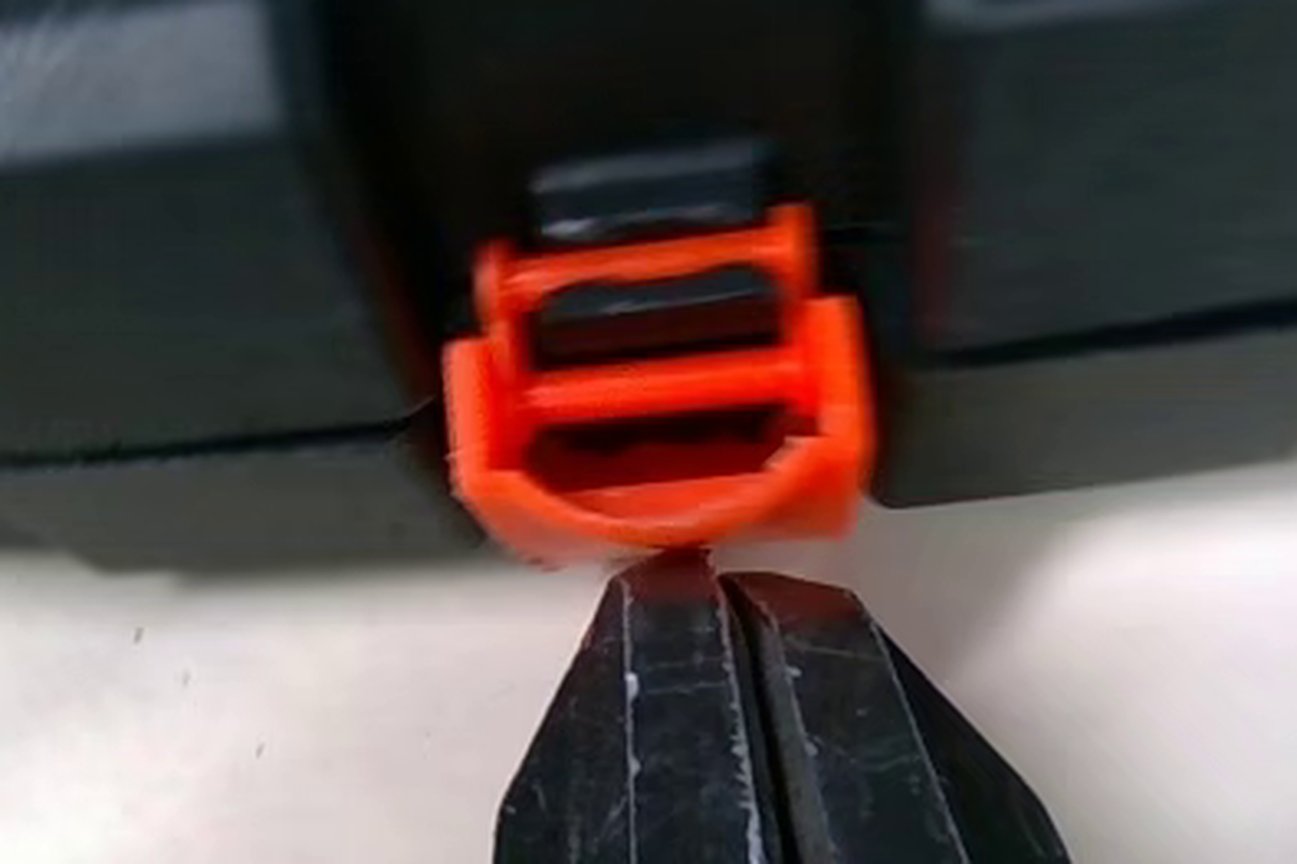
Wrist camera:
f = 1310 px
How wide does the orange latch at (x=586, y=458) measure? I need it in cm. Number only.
2.6

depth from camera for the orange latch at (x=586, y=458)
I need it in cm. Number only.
9.0

